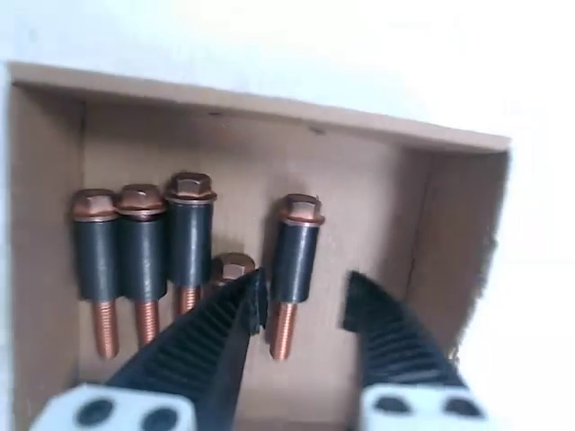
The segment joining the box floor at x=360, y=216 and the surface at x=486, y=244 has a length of 5.3 cm.
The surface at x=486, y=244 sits 14.1 cm from the camera.
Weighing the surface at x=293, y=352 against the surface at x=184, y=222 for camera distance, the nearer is the surface at x=184, y=222.
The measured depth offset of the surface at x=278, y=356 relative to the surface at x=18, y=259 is 5.3 cm.
